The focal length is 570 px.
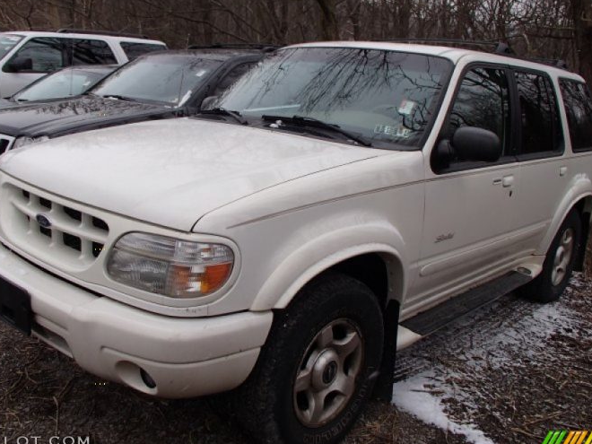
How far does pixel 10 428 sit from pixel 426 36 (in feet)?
45.6

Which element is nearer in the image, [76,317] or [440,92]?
[76,317]

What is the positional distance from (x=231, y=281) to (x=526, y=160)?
8.26 feet

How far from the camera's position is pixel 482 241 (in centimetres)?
347

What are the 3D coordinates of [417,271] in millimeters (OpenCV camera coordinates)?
(626, 254, 2991)

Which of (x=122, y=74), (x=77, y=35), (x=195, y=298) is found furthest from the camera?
(x=77, y=35)

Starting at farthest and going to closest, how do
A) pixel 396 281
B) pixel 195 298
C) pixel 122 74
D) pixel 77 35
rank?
pixel 77 35 > pixel 122 74 > pixel 396 281 > pixel 195 298

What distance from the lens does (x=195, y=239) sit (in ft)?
6.68

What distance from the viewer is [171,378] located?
2051mm

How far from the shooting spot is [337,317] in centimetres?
253

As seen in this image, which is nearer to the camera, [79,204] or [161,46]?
[79,204]

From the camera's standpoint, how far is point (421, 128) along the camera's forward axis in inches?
119

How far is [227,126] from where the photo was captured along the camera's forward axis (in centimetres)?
331

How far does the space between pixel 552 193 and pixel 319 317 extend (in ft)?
8.52

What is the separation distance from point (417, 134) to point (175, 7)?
14605 millimetres

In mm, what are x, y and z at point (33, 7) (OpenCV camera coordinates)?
(-8136, -6647, 17265)

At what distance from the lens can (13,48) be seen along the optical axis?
8.07 m

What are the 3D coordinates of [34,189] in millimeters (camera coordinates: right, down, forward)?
(-1167, -144, 2511)

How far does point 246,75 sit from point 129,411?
7.59 ft

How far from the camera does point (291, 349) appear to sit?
7.56 ft

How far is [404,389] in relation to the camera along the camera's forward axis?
10.7ft

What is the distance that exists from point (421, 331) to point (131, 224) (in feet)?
5.51

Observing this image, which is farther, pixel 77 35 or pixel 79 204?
pixel 77 35
